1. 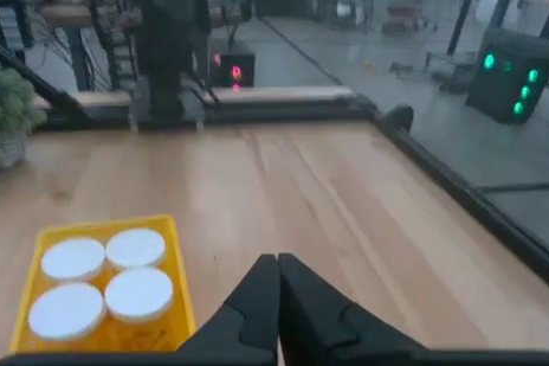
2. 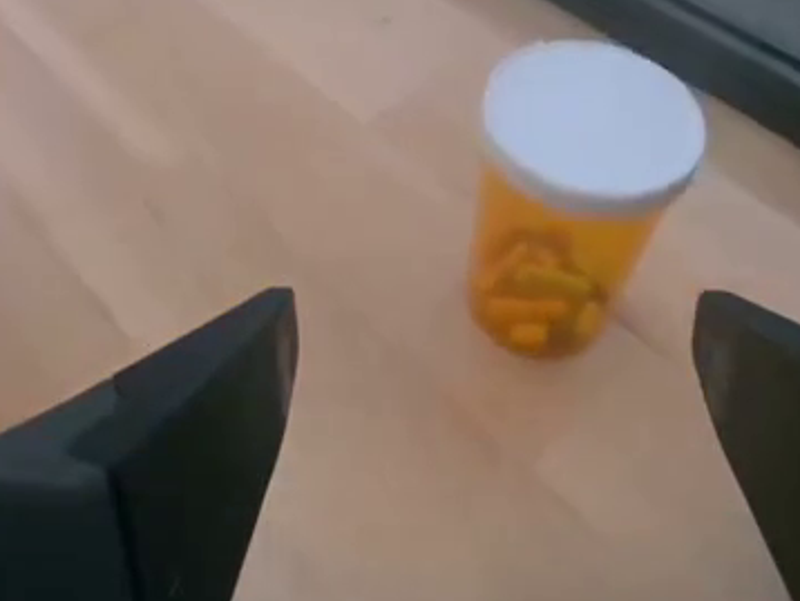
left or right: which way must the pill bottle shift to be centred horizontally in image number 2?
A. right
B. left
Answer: B
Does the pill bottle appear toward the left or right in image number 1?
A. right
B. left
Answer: B
